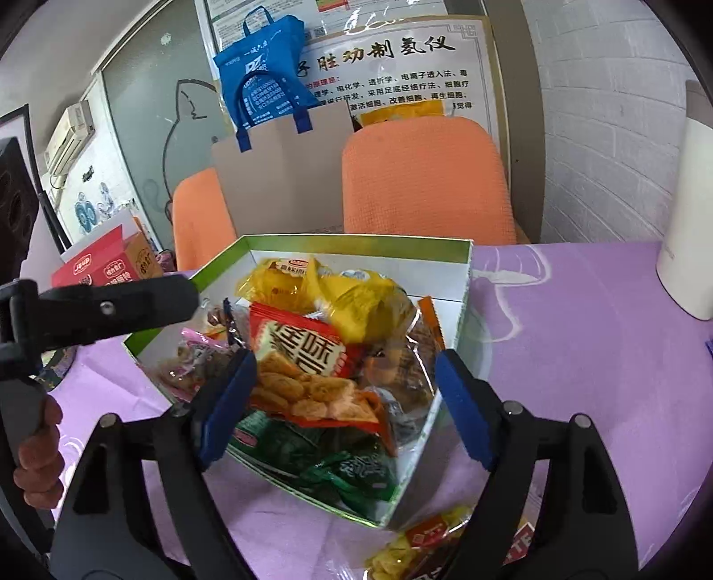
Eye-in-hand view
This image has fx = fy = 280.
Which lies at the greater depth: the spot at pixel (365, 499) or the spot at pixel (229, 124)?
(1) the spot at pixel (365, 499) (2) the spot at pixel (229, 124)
(2) the spot at pixel (229, 124)
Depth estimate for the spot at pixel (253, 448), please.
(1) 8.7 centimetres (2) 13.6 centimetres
(2) 13.6 centimetres
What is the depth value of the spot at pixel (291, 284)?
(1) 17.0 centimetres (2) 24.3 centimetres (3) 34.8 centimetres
(2) 24.3 centimetres
